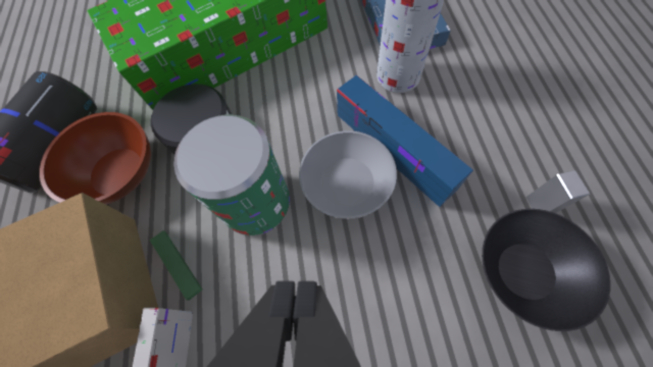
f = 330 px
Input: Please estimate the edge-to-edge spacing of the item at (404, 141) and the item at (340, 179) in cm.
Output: 0.4 centimeters
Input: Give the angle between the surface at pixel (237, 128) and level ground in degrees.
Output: 0 degrees
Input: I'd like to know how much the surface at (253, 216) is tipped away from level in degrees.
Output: 90 degrees
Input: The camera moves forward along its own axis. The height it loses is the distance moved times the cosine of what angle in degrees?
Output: 24 degrees
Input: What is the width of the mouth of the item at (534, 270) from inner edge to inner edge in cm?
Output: 9.9 centimeters
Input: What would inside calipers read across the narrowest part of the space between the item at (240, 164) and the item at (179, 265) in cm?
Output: 5.3 centimeters
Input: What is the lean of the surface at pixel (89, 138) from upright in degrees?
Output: 31 degrees
